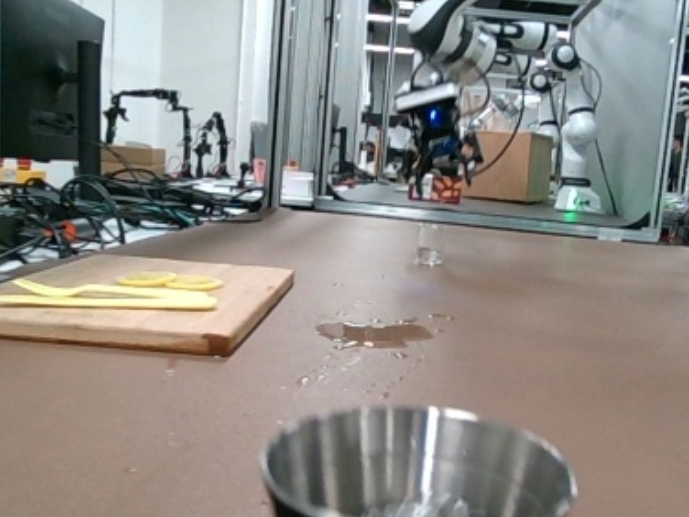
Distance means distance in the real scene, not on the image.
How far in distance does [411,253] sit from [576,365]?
0.659 meters

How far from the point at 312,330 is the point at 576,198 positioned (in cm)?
253.9

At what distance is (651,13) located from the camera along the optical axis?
8.662 ft

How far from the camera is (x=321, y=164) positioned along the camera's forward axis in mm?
2519

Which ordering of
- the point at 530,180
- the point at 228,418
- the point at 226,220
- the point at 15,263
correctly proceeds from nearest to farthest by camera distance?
the point at 228,418 < the point at 15,263 < the point at 226,220 < the point at 530,180

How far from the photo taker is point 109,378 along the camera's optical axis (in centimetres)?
48.5

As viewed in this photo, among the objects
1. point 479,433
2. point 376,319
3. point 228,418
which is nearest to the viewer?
point 479,433

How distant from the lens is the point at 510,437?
16.1 centimetres

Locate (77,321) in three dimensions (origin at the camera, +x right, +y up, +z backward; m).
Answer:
(-0.203, -0.049, -0.562)

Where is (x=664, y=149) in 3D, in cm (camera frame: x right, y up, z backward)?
(109.2, 37.3, -233.8)

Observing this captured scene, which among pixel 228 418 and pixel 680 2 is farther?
pixel 680 2

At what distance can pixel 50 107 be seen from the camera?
1.393m

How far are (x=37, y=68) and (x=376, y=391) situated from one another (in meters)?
1.089

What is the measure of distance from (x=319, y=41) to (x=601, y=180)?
4.429 ft

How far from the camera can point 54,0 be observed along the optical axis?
1336mm

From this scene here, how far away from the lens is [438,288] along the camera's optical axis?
901mm

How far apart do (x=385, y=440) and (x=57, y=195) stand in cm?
114.5

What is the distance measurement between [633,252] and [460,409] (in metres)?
1.196

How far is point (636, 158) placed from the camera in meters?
2.674

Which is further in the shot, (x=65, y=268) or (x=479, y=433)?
(x=65, y=268)

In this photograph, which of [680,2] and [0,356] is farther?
[680,2]

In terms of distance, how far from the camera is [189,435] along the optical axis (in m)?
0.399

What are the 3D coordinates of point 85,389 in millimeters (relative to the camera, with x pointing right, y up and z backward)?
(-163, -83, -463)
